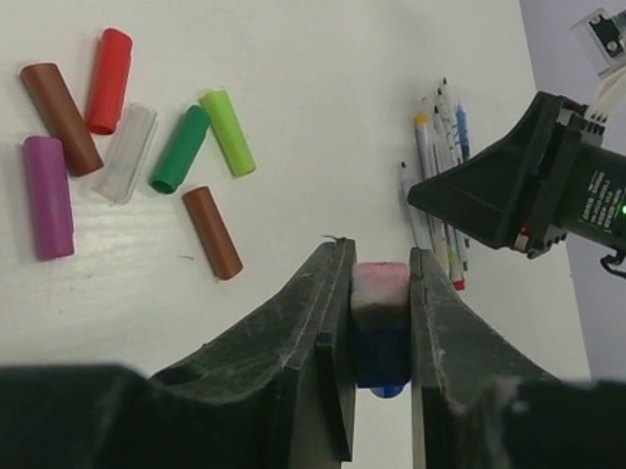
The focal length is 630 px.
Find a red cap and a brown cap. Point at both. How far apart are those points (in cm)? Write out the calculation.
Red cap: pixel (105, 107), depth ~ 23.7 cm
Brown cap: pixel (42, 75), depth ~ 21.6 cm
Gap across the image ~ 1.5 cm
Depth gap = 23.7 - 21.6 = 2.1 cm
Distance = sqrt(gap across the image**2 + depth gap**2) = sqrt(1.5**2 + 2.1**2) = 2.6 cm
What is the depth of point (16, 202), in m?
0.208
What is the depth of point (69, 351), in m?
0.215
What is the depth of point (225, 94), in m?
0.291
